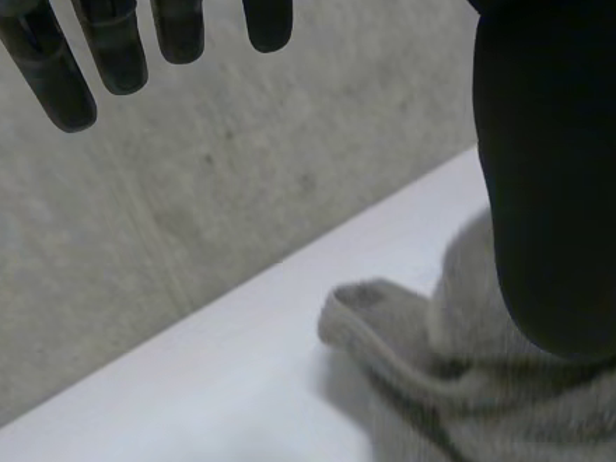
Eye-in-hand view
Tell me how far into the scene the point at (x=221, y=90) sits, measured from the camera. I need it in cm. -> It's about 64.7 cm away.
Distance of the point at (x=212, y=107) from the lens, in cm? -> That's 64.1 cm.
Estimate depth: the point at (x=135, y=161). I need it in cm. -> The camera is 59.3 cm from the point at (x=135, y=161).
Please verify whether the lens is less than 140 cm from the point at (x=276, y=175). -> yes
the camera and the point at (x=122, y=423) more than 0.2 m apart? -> yes
